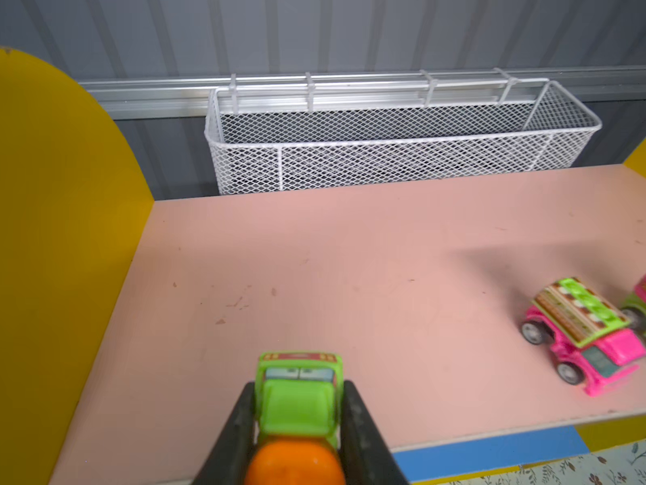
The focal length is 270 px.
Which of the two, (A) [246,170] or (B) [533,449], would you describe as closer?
(A) [246,170]

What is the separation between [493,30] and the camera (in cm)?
33.1

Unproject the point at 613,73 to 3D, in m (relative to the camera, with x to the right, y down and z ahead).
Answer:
(0.365, -0.201, 0.381)

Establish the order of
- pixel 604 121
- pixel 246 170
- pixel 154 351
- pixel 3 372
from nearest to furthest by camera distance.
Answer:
1. pixel 3 372
2. pixel 154 351
3. pixel 246 170
4. pixel 604 121

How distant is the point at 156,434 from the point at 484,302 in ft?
0.685

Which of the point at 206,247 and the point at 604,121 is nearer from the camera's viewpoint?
the point at 206,247

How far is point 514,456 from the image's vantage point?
1.210 ft

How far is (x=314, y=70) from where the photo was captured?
319mm

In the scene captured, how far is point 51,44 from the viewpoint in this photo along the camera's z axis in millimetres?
253

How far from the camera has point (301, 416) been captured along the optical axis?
7.4 centimetres

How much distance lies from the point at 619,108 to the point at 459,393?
0.522m

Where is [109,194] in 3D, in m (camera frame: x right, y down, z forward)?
(-0.146, -0.031, 0.173)

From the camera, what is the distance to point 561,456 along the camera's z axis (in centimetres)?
37.5

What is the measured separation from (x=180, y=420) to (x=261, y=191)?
0.605ft

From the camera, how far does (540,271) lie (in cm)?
21.6

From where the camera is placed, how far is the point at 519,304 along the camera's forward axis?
0.195 m

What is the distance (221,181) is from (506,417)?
0.850 feet
